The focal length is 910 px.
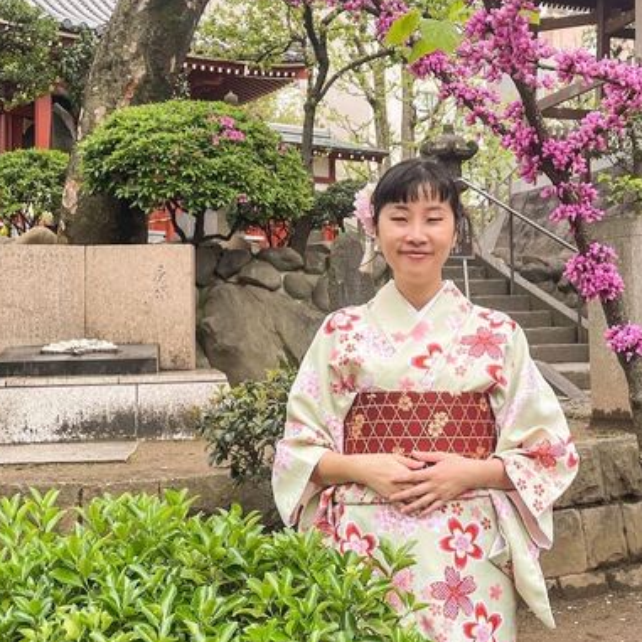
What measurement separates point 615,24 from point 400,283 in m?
13.7

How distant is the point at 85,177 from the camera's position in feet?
29.2

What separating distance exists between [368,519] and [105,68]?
26.9ft

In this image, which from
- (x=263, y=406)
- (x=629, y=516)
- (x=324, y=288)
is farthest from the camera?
(x=324, y=288)

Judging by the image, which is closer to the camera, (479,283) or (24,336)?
(24,336)

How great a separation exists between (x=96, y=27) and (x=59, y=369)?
11687 millimetres

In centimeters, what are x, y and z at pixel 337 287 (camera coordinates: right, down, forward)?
(19, -37, 1001)

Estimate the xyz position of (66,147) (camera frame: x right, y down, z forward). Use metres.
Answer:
(-5.30, -3.64, 19.65)

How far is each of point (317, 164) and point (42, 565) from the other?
23427mm

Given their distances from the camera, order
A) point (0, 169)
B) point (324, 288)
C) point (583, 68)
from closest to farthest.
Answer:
point (583, 68) < point (324, 288) < point (0, 169)

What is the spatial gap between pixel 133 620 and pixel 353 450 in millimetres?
839

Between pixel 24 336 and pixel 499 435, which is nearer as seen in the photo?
pixel 499 435

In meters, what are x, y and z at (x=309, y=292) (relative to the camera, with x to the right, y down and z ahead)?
(-0.12, -0.31, 9.82)

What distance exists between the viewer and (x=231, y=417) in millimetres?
4827

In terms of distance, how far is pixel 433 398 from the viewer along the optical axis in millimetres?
2353

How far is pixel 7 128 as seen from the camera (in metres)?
19.3

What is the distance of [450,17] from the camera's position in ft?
6.87

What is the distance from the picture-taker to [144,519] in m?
2.15

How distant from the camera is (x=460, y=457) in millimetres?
2290

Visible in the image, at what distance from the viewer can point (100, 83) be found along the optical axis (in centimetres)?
962

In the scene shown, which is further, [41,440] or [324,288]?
[324,288]

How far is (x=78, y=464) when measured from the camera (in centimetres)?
536

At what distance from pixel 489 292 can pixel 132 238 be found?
5.14 metres
